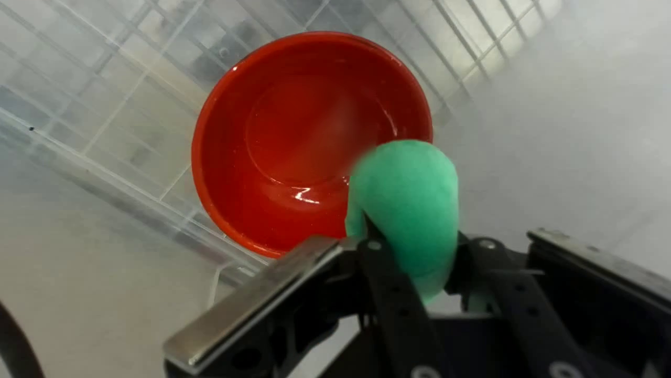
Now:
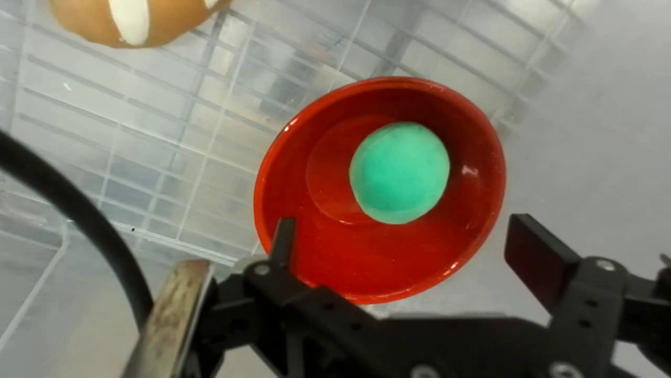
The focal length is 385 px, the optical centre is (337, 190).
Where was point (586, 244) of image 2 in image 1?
hidden
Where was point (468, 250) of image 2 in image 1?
hidden
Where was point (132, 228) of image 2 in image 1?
[30, 126]
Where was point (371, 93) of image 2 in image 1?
[336, 51]
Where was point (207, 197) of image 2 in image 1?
[134, 115]
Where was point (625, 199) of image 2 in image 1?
[502, 215]
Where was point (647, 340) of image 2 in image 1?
on the gripper
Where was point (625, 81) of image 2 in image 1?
[523, 115]
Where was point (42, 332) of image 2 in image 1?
out of view
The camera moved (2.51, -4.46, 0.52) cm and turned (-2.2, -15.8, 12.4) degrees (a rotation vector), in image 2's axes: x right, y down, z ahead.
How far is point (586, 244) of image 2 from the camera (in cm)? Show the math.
Match in image 1: hidden, so can't triangulate
Depth ≈ 35.3 cm
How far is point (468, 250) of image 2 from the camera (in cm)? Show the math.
Match in image 1: hidden, so can't triangulate
Depth ≈ 27.7 cm
